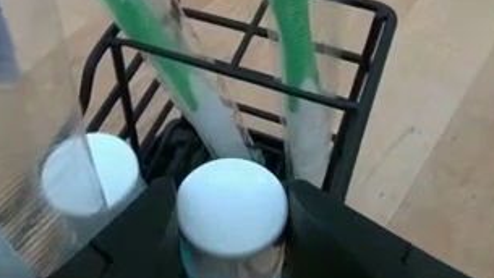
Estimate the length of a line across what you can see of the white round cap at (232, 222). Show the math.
Physical size: about 2.0 cm
Endpoints: (232, 159), (232, 257)
Size in pixels = 257 - 159 = 98 px
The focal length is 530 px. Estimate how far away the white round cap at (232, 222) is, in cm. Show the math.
Distance = focal length * physical size / size in pixels = 530 * 2.0 / 98 = 10.8 cm
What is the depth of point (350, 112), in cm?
13.2
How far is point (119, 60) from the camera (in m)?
0.148
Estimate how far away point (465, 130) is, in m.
0.240
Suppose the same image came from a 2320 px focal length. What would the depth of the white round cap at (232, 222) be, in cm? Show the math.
Distance = focal length * physical size / size in pixels = 2320 * 2.0 / 98 = 47.3 cm
